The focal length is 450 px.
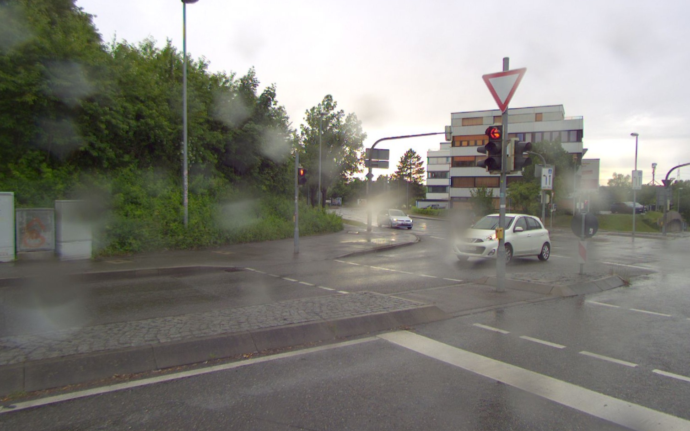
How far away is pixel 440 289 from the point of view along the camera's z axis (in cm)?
841

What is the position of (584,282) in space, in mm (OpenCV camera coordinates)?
(5348, 1432, 10238)

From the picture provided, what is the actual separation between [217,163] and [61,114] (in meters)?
7.84

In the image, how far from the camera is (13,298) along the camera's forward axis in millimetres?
10270

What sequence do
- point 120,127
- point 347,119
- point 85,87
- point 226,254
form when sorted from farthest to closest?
point 347,119
point 226,254
point 120,127
point 85,87

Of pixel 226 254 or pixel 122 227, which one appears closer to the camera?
pixel 122 227

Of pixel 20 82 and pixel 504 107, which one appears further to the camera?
pixel 20 82

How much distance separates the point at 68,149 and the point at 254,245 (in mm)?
7424

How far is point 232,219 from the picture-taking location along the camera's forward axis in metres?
17.4

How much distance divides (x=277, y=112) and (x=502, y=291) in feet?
71.1

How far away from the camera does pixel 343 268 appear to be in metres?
11.1

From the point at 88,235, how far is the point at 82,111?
481 cm

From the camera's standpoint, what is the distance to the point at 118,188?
1460 cm

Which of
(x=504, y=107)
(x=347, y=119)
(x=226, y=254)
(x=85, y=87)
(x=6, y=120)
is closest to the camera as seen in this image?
(x=504, y=107)

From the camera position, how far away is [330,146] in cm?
4731

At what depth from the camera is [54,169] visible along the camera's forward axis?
13.5 metres

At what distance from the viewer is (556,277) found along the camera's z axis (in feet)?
29.6

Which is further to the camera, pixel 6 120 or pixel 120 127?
pixel 120 127

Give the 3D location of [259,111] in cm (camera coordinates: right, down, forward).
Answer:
(-443, -513, 2303)

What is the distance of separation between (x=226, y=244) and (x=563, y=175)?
57.5 metres

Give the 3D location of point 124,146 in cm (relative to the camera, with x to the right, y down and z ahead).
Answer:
(-844, -256, 1699)

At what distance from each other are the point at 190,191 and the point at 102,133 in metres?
4.20

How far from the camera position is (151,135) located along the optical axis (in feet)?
57.6
